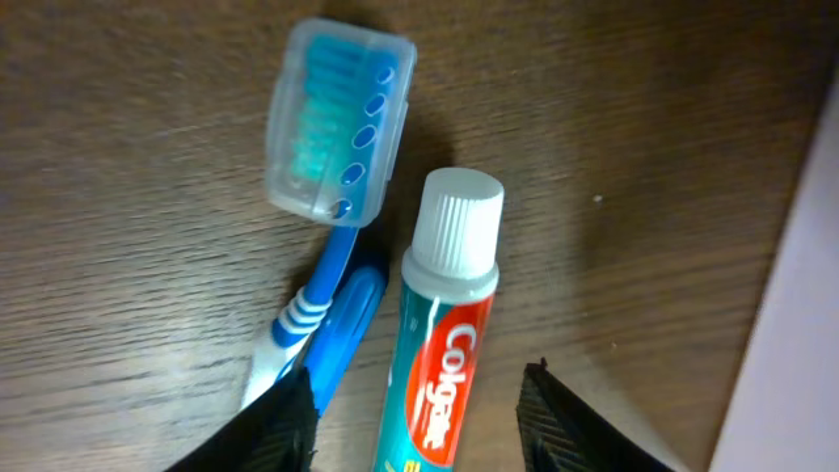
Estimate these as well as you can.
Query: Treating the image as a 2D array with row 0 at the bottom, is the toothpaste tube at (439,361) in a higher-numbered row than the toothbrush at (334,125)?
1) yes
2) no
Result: 2) no
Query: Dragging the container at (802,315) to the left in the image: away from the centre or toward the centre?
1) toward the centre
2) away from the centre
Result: 1) toward the centre
